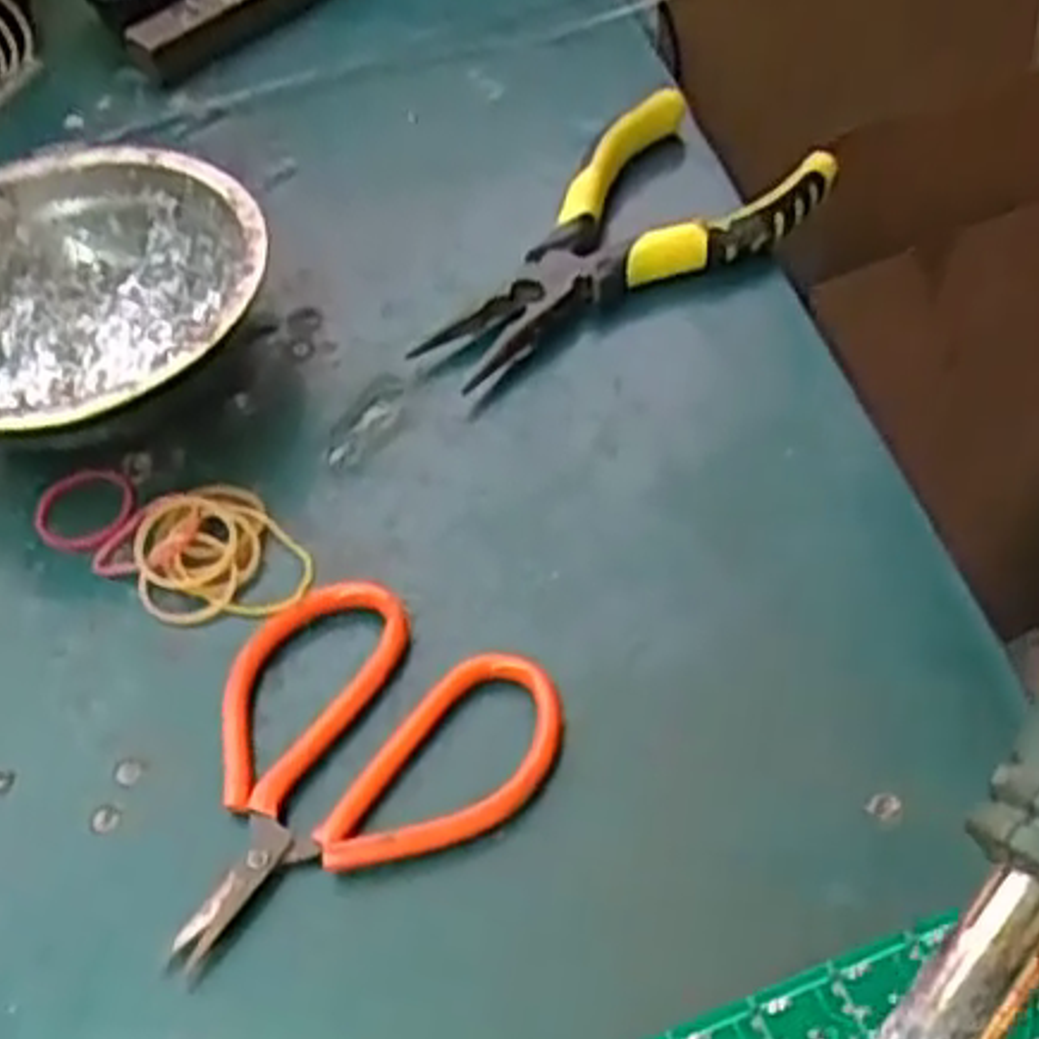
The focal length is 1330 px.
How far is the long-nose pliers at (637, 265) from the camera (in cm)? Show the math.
Edge pixels: (409, 359), (678, 90)
True span parallel to the image plane ≈ 12.5 cm
Span in the image = √((678 − 409)² + (359 − 90)²) = 380 px
Depth = focal length × true span ÷ span in the image = 1330 × 12.5 ÷ 380 = 43.8 cm
